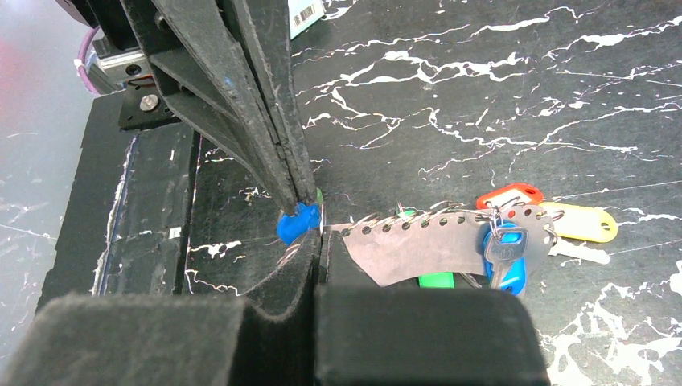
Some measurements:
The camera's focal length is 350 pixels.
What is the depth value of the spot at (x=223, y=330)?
32 mm
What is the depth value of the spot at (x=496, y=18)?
303 mm
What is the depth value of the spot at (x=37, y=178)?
338 mm
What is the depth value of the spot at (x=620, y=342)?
189 mm
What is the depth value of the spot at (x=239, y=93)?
109 mm
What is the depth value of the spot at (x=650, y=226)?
209 mm
